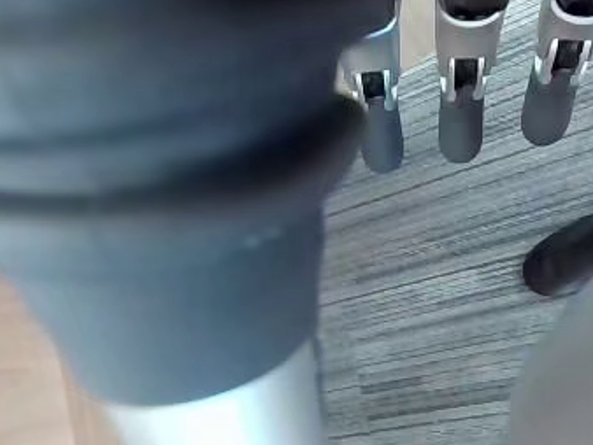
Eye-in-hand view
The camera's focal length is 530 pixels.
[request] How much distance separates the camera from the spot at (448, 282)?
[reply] 63.3 centimetres.
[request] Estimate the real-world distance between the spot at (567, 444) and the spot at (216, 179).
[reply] 11.4 centimetres.
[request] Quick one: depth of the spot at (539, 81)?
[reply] 16.2 centimetres.
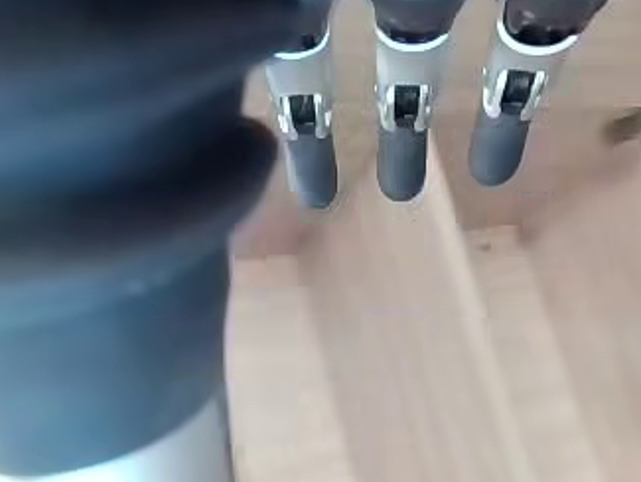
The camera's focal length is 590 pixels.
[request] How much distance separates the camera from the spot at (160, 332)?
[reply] 8.3 centimetres.
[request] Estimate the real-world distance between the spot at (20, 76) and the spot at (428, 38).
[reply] 12.2 centimetres.
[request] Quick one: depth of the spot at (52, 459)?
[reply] 9.0 centimetres.
